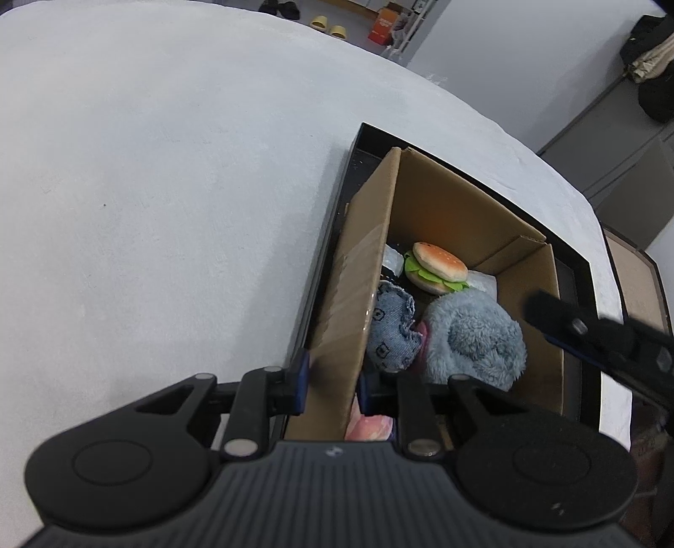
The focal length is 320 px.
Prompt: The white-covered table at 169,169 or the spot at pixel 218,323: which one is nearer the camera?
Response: The spot at pixel 218,323.

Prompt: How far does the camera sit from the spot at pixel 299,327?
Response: 8 inches.

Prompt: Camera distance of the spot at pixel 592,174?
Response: 40 inches.

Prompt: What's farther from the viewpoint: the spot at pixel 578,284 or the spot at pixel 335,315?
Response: The spot at pixel 578,284.

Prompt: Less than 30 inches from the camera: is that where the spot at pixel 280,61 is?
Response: Yes.

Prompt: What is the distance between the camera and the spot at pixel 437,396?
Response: 4 inches.

